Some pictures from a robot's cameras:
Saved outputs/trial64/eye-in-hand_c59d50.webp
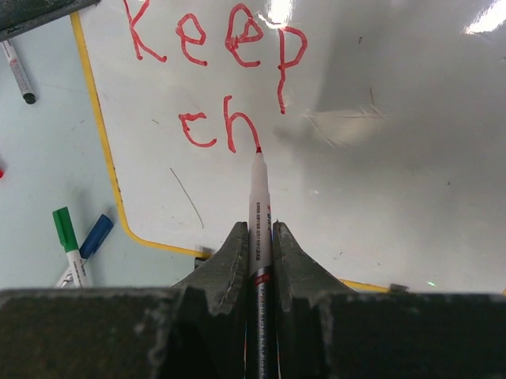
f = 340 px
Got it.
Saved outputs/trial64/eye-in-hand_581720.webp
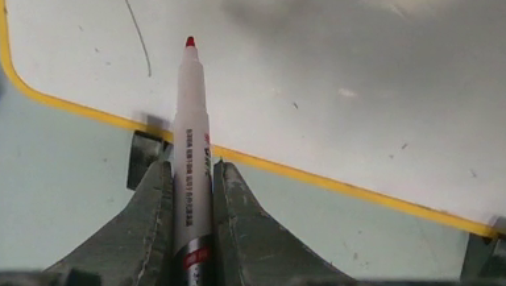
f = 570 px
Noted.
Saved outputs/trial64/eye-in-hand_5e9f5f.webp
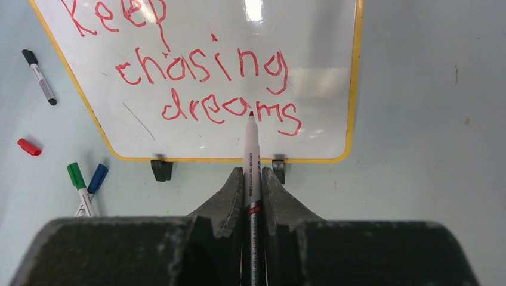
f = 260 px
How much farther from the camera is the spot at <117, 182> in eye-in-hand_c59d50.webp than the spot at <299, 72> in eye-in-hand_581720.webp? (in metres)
0.048
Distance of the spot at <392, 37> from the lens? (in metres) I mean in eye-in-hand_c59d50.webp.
0.170
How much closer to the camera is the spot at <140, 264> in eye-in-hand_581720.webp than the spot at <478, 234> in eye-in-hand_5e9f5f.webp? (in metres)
0.171
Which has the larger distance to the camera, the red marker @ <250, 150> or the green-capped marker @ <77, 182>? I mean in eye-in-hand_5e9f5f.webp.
green-capped marker
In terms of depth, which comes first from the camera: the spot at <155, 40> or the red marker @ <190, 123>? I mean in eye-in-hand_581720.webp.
red marker @ <190, 123>
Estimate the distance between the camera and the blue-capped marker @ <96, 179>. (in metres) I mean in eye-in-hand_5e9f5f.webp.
0.355
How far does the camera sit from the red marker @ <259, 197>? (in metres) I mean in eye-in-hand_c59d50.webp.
0.152
